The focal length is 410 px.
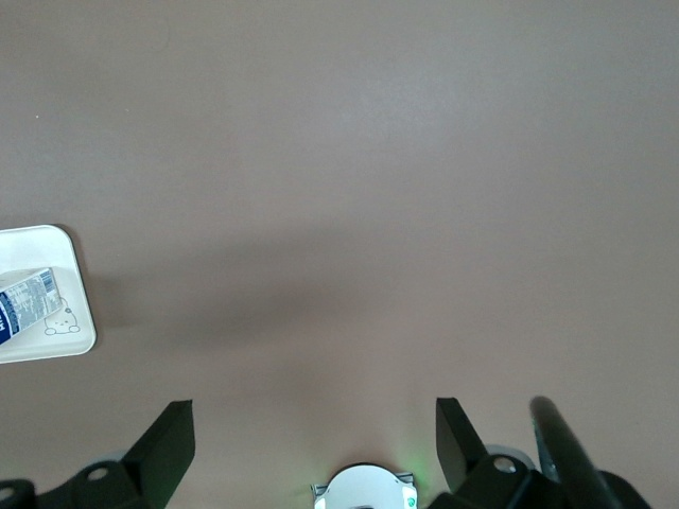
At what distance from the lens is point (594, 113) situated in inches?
23.61

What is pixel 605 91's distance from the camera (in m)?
0.593

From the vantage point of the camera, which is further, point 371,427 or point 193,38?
point 371,427

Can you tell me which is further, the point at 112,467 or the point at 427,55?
the point at 427,55

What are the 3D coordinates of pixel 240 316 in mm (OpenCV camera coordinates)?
(-168, 100, 677)

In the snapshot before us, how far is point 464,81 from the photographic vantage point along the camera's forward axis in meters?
0.592

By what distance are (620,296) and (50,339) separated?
94.5cm

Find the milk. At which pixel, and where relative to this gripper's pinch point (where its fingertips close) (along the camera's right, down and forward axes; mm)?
(27,303), offset (-451, 10, 432)

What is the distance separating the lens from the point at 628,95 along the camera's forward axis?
0.594m

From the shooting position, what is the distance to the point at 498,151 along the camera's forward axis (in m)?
0.613

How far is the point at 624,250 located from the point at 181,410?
0.714 metres

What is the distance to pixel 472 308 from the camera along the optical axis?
2.192 ft

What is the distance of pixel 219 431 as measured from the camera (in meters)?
0.725

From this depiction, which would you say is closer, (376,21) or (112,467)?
(112,467)

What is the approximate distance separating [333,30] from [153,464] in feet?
1.971

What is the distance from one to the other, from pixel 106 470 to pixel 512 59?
2.171 ft

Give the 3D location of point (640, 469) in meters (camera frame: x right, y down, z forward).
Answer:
(0.536, 0.383, 0.732)

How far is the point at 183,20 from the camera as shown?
22.79 inches
